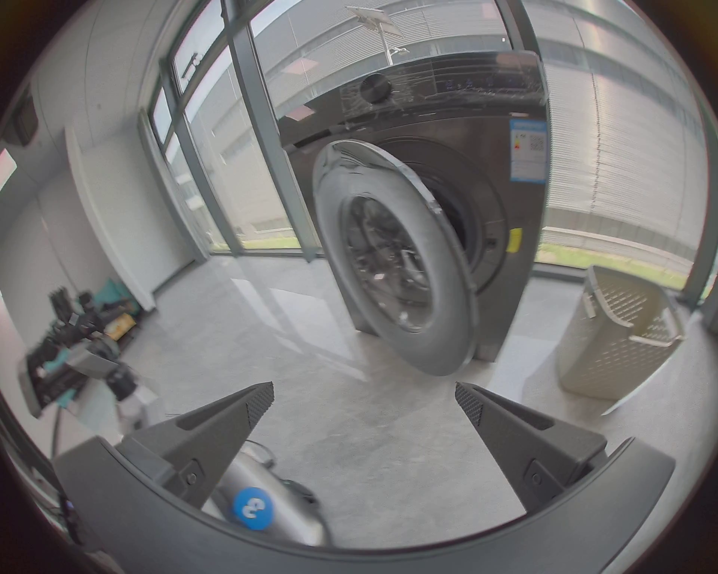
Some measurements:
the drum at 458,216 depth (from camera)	366 millimeters
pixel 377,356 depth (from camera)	752 millimeters
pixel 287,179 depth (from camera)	1238 millimeters
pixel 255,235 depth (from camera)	2027 millimeters
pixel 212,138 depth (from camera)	1361 millimeters
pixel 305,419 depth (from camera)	602 millimeters
